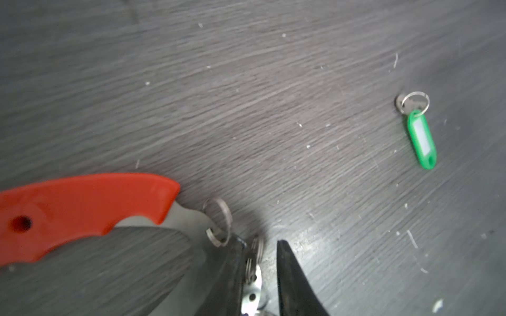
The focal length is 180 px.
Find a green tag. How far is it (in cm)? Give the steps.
Pixel: (420, 135)
Edges: (412, 111), (431, 168)
Apparent span = sqrt((431 - 412)**2 + (168 - 111)**2) = 60 px
True span ~ 4.8 cm
Depth = focal length * true span / apparent span = 180 * 4.8 / 60 = 14.4 cm
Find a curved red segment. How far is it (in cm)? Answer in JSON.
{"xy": [55, 212], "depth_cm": 7.6}
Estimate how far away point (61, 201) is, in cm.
7.6
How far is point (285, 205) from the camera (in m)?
0.109
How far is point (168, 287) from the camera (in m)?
0.088
